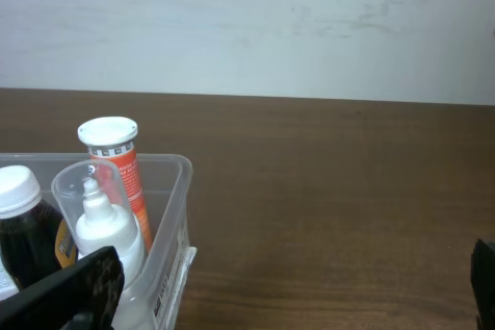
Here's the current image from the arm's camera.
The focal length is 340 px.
Operator: lateral offset of the dark bottle from the gripper fingers (m)? Answer in JSON. Count right as positive.
Robot: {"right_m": -0.162}
Operator: Say whether the container located at (172, 248) is less than 0.06 meters from the pincer tips. Answer in JSON.
Robot: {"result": false}
Operator: Distance the end effector must still advance to draw level with the dark bottle (m)? Answer in JSON.
Robot: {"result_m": 0.098}
